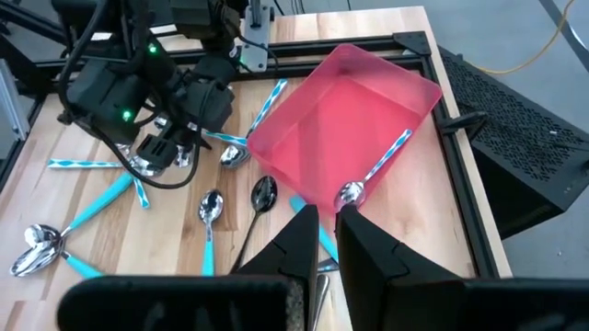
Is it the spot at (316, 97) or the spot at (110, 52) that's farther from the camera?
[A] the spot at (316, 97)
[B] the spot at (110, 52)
A
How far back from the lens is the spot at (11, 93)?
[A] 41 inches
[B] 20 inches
B
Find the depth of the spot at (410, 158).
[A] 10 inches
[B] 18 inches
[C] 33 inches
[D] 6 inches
B
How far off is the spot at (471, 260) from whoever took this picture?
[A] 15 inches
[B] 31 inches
A
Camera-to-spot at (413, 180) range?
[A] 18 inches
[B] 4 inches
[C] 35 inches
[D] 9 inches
A
